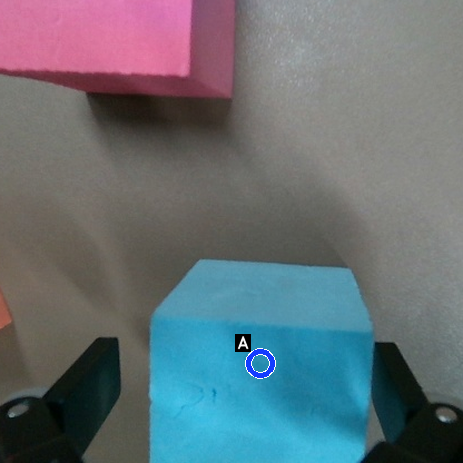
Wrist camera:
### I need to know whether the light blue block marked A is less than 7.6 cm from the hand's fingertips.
Yep

